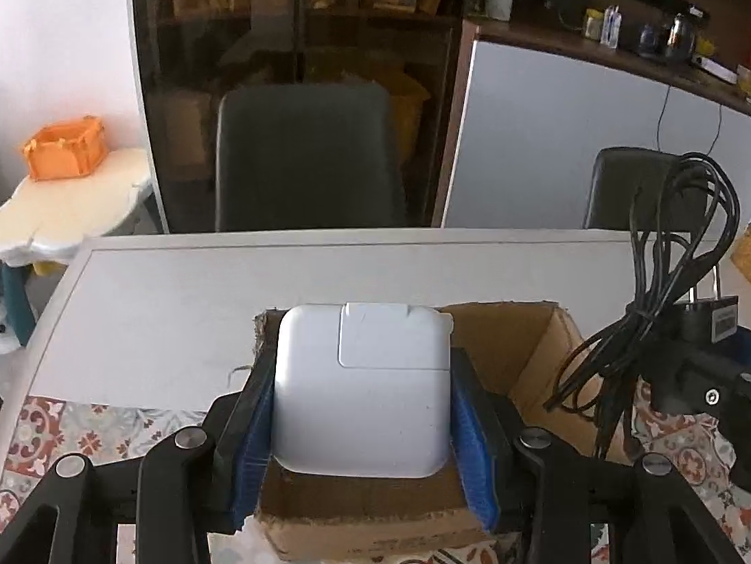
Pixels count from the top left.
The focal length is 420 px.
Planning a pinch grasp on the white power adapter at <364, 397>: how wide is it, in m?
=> About 0.042 m
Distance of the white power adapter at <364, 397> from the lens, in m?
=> About 0.093 m
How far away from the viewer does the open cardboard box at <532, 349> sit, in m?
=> About 0.329 m
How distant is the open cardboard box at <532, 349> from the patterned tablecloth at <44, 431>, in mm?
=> About 491 mm
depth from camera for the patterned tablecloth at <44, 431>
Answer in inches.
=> About 12.7 in
